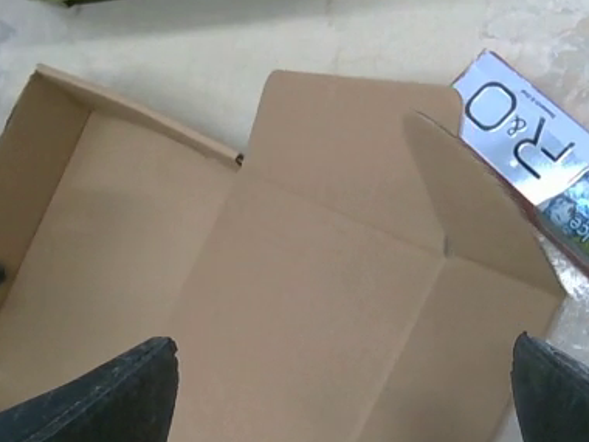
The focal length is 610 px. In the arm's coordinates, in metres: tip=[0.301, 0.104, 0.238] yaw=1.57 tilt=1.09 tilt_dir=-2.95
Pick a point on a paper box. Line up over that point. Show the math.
Paper box: pixel (363, 238)
Going straight down, the gripper lands at: (473, 366)
Gap right in the picture ~ -0.048 m
Gap up in the picture ~ 0.067 m
Picture right, in the arm's axes = (cos(yaw), sin(yaw)) = (cos(1.57), sin(1.57)) = (0.001, 1.000)
Picture up, in the arm's axes = (-sin(yaw), cos(yaw)) = (-1.000, 0.001)
Move = gap right * picture right + gap up * picture up = -0.048 * (0.001, 1.000) + 0.067 * (-1.000, 0.001) = (-0.067, -0.048) m
Target = tip + move = (0.301, 0.104) + (-0.067, -0.048) = (0.234, 0.056) m
Distance to move = sqrt((-0.067)**2 + (-0.048)**2) = 0.082 m
Lined up already (within 0.02 m)? 0.082 >= 0.02, so no
